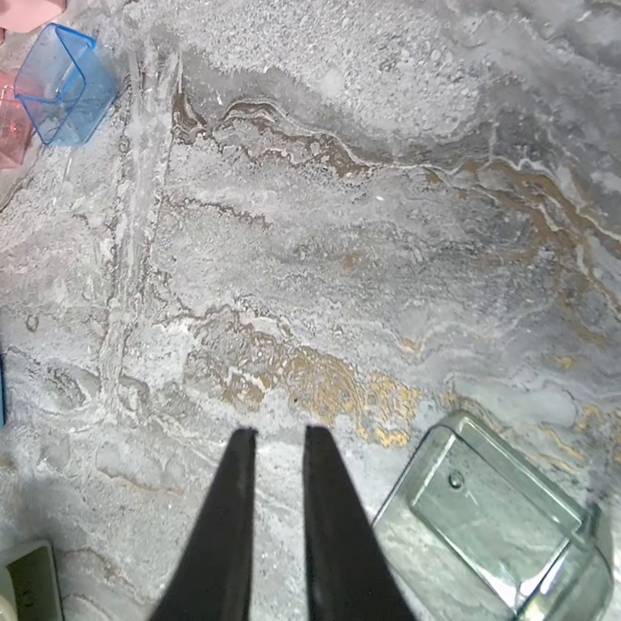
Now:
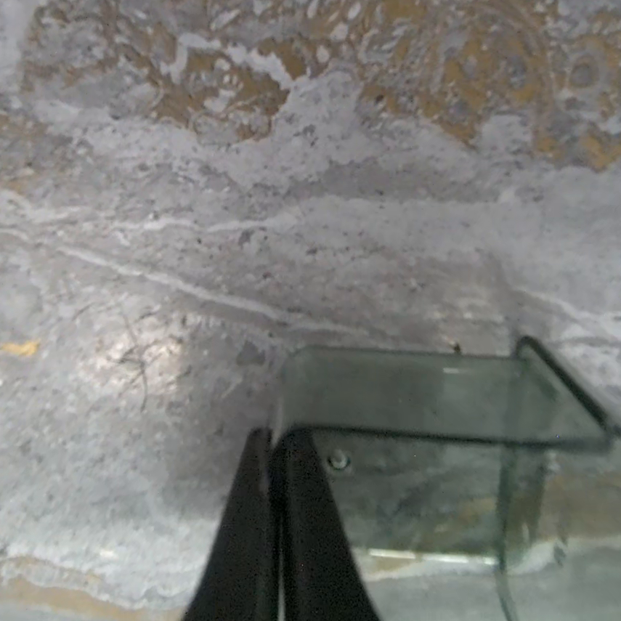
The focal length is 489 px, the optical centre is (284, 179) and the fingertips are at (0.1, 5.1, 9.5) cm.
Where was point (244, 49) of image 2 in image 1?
[249, 375]
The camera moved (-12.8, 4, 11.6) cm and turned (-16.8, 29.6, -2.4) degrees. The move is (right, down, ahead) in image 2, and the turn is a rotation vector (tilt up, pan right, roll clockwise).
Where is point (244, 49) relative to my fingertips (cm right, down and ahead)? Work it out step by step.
Match in image 1: (249, 375)
Lens distortion: small
Without the rotation = (249, 375) rotated by (16.8, -29.6, 2.4) degrees = (-36, 233)
Disparity in x = -36 - 244 = -280 px
Pixels from centre = -36 - 284 = -320 px
Depth = (focal length * move right - pixels from centre * move ahead) / disparity = (489 * (-12.8) - (-320) * 11.6) / (-280) = (-6259.2 - (-3712)) / (-280) = -2547.2 / (-280) = 9.1 cm
Right of the camera: about -0.7 cm
Down from the camera: about -2.2 cm
Offset = (right, down, depth) - fingertips = (-0.7, -2.2, 9.1) - (0.1, 5.1, 9.5) = (-0.8, -7.3, -0.4) cm
Between the fingers? no
